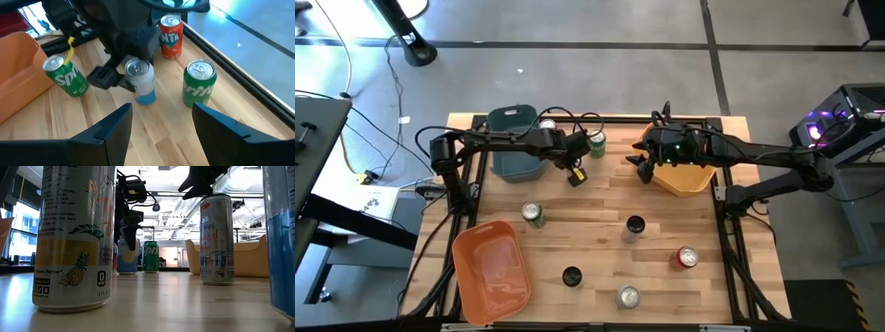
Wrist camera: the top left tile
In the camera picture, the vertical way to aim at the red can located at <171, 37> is up.
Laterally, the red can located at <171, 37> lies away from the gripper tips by 4.6 centimeters right.
